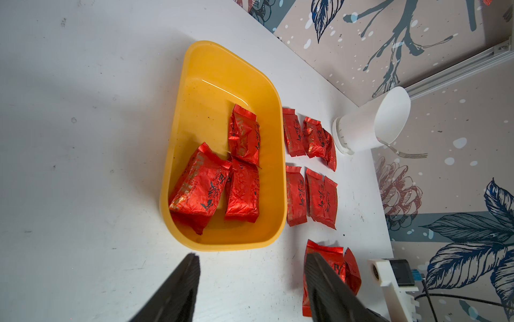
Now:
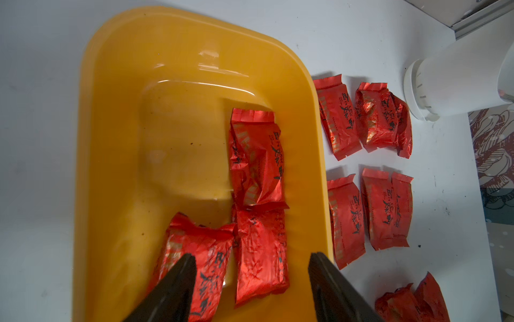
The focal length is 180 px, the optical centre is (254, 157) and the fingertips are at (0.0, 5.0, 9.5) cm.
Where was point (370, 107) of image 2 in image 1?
[311, 131]
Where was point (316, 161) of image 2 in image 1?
[279, 143]
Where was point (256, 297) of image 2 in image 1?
[238, 217]
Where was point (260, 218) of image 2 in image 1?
[245, 166]
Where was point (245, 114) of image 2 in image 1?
[241, 110]
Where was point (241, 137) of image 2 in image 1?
[237, 120]
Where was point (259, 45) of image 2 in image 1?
[255, 75]
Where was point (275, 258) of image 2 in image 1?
[252, 191]
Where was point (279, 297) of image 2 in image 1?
[251, 224]
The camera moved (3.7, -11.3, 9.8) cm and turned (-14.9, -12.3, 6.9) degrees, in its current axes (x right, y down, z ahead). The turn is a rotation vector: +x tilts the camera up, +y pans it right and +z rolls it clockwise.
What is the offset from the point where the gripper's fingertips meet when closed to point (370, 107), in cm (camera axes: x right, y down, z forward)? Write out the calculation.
Same point in image 1: (311, 131)
Lens distortion: small
Corrected for the turn = (311, 131) rotated by (14.9, 12.3, -6.9) degrees = (357, 64)
Parallax in y = 64 − 107 = -43 px
Pixels from centre = 64 − 157 = -93 px
Depth = (focal length × move down − pixels from centre × move ahead) / parallax = (180 × (-11.3) − (-93) × 9.8) / (-43) = (-2034 − (-911.4)) / (-43) = -1122.6 / (-43) = 26.1 cm
Right of the camera ≈ 16.9 cm
Down from the camera ≈ -6.8 cm
From the fingertips = (right, down, depth) − fingertips = (16.9, -6.8, 26.1) − (0.0, 5.0, 9.5) = (16.9, -11.8, 16.6) cm
Between the fingers? no
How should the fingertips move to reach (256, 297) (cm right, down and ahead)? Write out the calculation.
Same point in image 1: (238, 217)
Lens distortion: small
Corrected for the turn = (238, 217) rotated by (14.9, 12.3, -6.9) degrees = (281, 167)
Parallax in y = 167 − 297 = -130 px
Pixels from centre = 167 − 157 = 10 px
Depth = (focal length × move down − pixels from centre × move ahead) / parallax = (180 × (-11.3) − 10 × 9.8) / (-130) = (-2034 − 98) / (-130) = -2132 / (-130) = 16.4 cm
Right of the camera ≈ 0.2 cm
Down from the camera ≈ 11.9 cm
From the fingertips = (right, down, depth) − fingertips = (0.2, 11.9, 16.4) − (0.0, 5.0, 9.5) = (0.2, 6.9, 6.9) cm
Between the fingers? no
